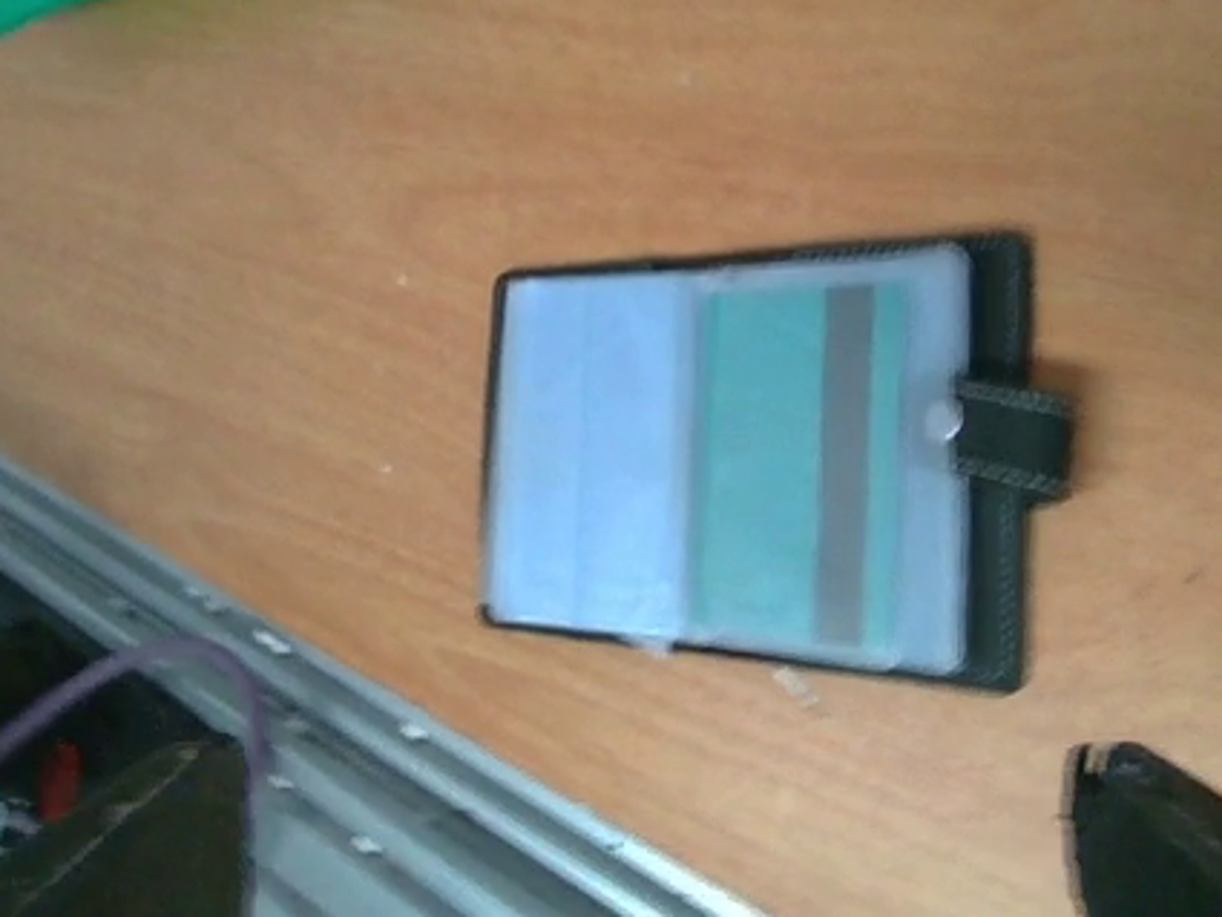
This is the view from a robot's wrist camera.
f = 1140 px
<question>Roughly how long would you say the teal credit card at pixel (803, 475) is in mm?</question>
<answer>around 87 millimetres</answer>
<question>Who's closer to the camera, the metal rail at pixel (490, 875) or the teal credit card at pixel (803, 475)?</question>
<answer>The teal credit card, by the look of it.</answer>
